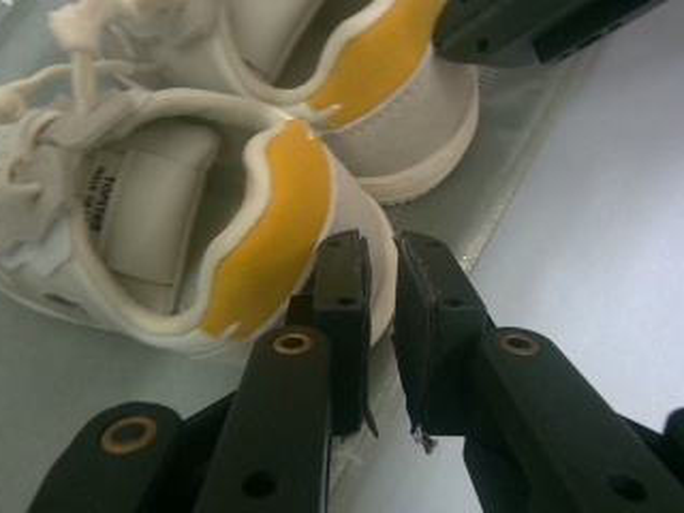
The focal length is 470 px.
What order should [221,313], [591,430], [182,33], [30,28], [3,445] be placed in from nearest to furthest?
[591,430] → [221,313] → [182,33] → [3,445] → [30,28]

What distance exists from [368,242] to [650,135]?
108 mm

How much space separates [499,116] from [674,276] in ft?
0.238

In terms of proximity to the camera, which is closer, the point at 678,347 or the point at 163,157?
the point at 163,157

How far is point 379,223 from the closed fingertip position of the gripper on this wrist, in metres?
0.016

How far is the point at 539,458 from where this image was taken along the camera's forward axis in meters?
0.048

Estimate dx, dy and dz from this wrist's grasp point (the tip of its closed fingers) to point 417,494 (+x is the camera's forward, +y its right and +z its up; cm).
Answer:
(1.9, 1.4, -6.1)

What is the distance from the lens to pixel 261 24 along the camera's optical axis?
0.126 metres

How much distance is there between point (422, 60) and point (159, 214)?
0.075m

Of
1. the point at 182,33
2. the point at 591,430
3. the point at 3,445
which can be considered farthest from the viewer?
the point at 3,445

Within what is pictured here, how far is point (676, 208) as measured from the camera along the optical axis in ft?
0.466

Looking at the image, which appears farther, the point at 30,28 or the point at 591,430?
the point at 30,28

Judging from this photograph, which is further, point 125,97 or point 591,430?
point 125,97

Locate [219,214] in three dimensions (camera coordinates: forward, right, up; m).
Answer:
(0.127, -0.034, 0.011)

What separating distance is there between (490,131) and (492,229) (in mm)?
33

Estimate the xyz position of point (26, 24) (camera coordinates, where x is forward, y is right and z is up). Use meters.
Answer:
(0.219, -0.151, 0.111)

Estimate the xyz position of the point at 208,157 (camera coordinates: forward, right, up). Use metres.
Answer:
(0.112, -0.032, 0.024)

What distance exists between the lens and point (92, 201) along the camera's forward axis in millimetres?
119

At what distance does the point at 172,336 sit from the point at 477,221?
0.098 m

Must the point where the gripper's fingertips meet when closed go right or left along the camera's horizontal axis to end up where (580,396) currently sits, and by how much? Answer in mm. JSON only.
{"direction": "right", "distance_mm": 20}

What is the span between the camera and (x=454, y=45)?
105mm

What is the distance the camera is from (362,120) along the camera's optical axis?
0.113 m

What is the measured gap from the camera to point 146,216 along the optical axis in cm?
12.0

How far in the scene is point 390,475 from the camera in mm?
135

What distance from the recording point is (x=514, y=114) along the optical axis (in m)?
0.156

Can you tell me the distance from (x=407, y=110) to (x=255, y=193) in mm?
53

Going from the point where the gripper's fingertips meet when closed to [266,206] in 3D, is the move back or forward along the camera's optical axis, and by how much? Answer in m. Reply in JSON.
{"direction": "back", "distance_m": 0.034}
